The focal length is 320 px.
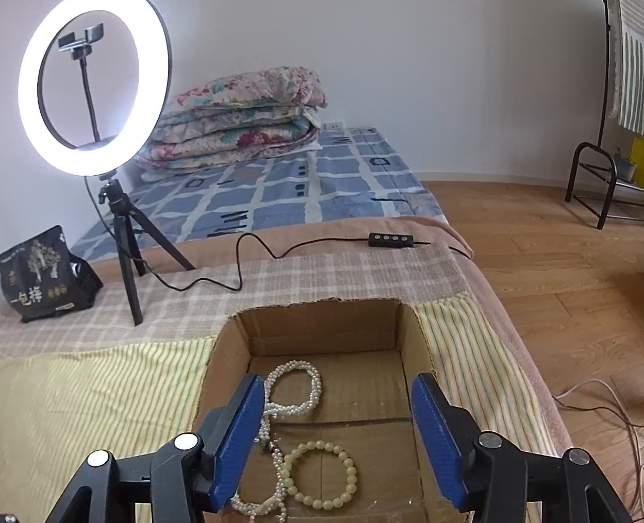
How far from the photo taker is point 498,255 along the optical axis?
0.972 metres

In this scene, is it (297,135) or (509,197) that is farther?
(509,197)

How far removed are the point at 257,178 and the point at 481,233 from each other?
82.6cm

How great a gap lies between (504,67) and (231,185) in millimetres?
1433

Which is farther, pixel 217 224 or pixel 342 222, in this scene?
pixel 217 224

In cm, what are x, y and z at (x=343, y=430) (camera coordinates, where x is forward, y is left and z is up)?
(23.0, -1.7, -13.5)

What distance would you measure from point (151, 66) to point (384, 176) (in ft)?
2.080

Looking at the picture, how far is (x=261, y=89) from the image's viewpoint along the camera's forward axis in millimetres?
895

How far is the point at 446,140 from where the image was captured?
1456mm

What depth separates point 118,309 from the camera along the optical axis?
41.1 cm

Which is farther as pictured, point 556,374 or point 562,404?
point 556,374

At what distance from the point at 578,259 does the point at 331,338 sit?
1.136 metres

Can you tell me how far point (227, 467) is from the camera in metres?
0.066

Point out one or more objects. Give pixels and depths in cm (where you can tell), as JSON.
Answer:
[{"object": "bed", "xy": [87, 403], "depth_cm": 26.6}, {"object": "open cardboard box", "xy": [236, 347], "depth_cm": 27.8}, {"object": "ring light", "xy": [95, 79]}, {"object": "long pearl necklace", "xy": [293, 393]}, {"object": "cream bead bracelet", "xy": [322, 475]}]

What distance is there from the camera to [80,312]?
0.417 m

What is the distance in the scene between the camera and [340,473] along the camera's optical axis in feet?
0.656

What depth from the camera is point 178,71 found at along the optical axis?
1.223 meters

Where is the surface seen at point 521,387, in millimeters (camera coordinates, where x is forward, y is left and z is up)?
(231, -182, -111)
